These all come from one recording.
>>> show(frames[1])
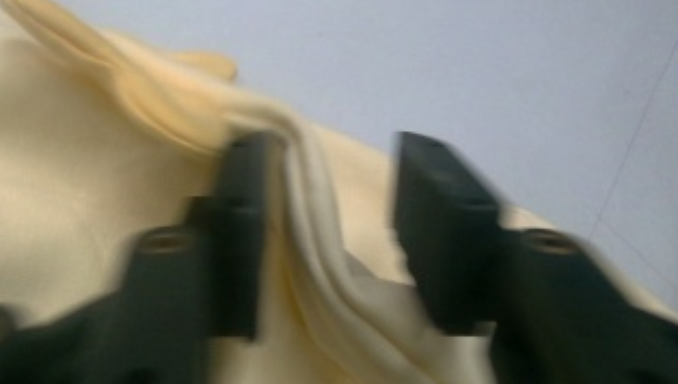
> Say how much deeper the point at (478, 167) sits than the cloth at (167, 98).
7 centimeters
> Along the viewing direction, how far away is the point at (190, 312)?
6 centimeters
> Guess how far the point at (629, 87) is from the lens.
27 centimeters
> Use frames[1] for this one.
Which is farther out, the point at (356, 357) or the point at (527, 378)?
the point at (356, 357)
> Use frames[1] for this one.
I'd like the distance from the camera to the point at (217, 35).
17 centimeters
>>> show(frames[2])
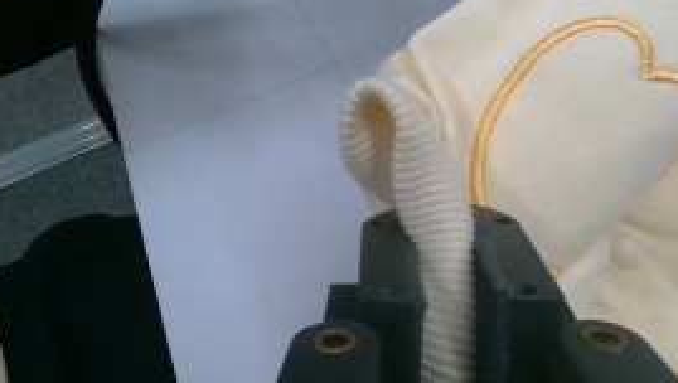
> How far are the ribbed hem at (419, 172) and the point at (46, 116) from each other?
142 centimeters
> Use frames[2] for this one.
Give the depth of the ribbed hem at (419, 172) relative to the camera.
9 centimeters
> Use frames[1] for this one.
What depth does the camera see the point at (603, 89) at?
26 centimeters
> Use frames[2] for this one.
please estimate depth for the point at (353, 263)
20 centimeters
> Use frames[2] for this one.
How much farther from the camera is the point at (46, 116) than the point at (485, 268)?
125 centimeters
